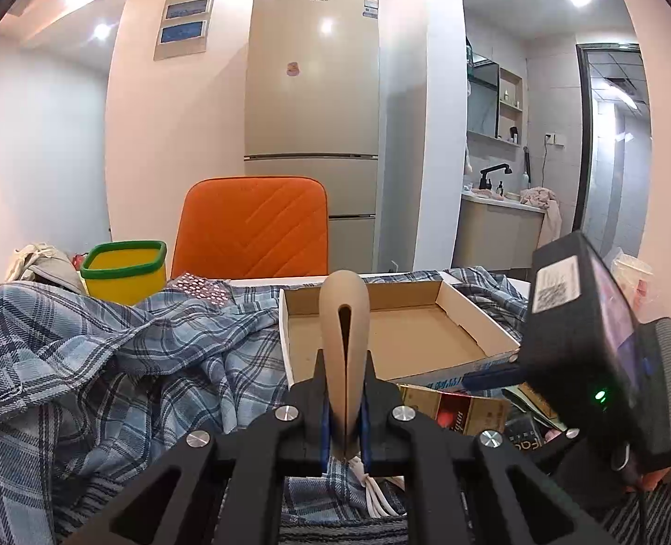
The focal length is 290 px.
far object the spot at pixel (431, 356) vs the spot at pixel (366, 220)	The spot at pixel (366, 220)
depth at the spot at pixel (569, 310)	71 millimetres
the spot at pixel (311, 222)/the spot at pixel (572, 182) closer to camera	The spot at pixel (311, 222)
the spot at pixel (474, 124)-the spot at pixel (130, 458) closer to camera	The spot at pixel (130, 458)
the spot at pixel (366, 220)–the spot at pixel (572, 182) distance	1592 millimetres
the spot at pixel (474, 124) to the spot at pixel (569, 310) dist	2048 millimetres
